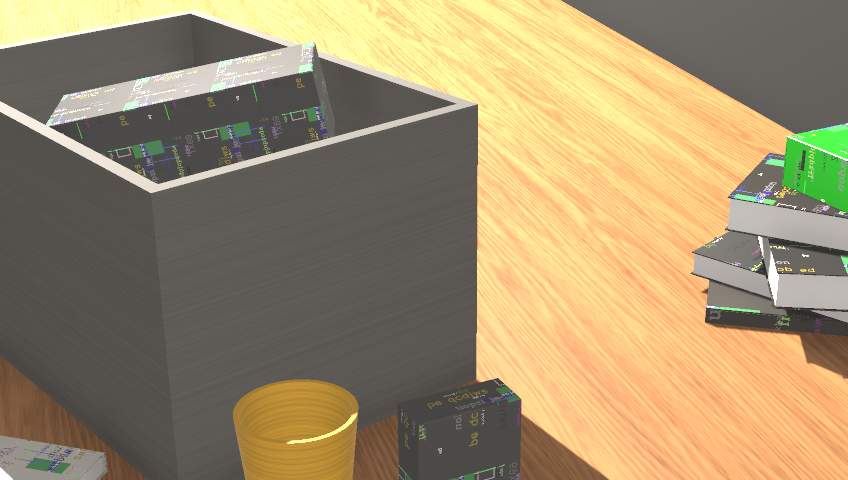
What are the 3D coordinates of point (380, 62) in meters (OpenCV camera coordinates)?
(-0.060, -0.244, 1.855)

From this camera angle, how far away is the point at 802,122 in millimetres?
1541

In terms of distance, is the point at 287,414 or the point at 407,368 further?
the point at 407,368

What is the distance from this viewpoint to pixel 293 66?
3.160ft

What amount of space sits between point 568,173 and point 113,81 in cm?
51.0

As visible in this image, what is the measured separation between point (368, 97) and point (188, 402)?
11.49 inches

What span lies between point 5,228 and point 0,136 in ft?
0.252

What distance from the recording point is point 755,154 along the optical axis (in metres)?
1.495

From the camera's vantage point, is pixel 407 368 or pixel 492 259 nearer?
pixel 407 368

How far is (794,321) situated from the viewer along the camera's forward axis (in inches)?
43.24

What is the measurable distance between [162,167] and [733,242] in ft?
1.675

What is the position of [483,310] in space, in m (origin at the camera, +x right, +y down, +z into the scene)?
(0.050, 0.060, 1.143)

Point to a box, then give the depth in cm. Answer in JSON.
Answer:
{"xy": [203, 114], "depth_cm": 95.4}

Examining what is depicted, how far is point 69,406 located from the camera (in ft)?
3.243

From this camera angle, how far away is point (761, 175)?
1.163m

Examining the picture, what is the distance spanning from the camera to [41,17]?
2112mm

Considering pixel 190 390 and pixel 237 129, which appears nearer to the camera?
pixel 190 390

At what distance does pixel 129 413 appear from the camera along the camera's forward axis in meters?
0.905
